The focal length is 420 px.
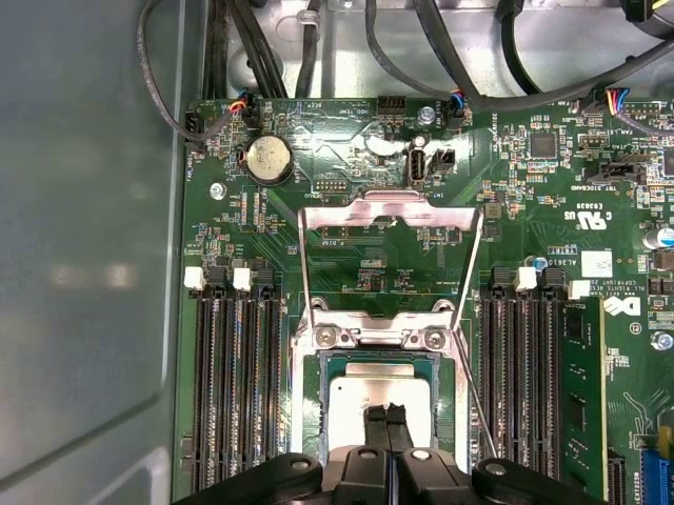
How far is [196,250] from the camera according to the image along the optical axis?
0.190m

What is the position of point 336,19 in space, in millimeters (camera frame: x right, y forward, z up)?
(1, 208, 121)

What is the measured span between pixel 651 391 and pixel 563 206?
0.286ft

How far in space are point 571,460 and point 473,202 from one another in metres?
0.112

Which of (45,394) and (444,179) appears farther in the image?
(444,179)

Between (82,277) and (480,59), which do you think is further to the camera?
(480,59)

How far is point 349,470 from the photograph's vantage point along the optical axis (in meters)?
0.102

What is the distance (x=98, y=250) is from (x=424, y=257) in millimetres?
127

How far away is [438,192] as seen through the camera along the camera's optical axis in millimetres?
186

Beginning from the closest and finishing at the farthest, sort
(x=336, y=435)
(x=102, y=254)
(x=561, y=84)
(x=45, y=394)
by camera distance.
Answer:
(x=45, y=394) → (x=102, y=254) → (x=336, y=435) → (x=561, y=84)

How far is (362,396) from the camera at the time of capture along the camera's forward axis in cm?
17.3

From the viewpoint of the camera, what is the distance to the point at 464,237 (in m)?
0.184

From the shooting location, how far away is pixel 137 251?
158mm

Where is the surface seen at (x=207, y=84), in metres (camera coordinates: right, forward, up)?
(-0.063, 0.206, 0.088)

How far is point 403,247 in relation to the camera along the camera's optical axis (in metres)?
0.185

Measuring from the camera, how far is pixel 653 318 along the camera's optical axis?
178 millimetres

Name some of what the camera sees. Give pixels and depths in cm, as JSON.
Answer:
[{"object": "open cpu cover", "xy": [389, 211], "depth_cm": 13.7}]

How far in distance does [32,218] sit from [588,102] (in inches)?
8.31
